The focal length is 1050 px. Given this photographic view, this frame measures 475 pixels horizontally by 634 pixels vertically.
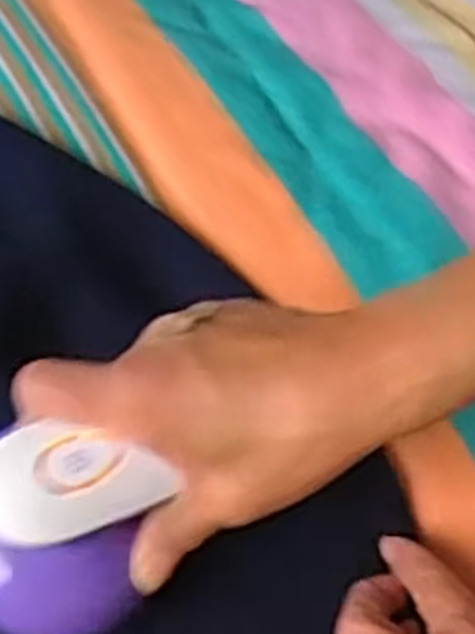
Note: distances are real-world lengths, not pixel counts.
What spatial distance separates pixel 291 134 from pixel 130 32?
0.117 meters

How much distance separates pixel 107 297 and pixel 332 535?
13.4cm

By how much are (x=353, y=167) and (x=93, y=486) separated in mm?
251

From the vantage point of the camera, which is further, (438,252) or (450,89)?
(450,89)

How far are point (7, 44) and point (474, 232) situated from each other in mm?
266

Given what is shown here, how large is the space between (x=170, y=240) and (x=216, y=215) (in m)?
0.029

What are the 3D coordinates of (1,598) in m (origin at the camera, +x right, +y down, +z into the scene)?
(-0.082, 0.097, 0.368)

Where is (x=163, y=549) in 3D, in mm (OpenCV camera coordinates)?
(-26, 80, 368)

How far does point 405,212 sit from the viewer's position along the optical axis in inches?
20.07

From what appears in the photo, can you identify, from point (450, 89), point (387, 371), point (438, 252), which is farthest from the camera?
point (450, 89)

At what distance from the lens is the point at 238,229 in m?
0.498

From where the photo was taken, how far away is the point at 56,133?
52.5 centimetres

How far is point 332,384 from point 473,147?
0.871 ft

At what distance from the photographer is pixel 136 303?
1.459 ft

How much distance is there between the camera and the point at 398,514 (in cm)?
42.8

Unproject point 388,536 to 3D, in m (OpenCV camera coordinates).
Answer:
(0.059, 0.085, 0.419)

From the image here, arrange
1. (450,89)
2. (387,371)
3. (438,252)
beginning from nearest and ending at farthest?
1. (387,371)
2. (438,252)
3. (450,89)

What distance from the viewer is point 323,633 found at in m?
0.393

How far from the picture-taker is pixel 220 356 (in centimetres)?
34.2

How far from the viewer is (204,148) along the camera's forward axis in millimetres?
530

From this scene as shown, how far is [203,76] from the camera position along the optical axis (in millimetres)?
568
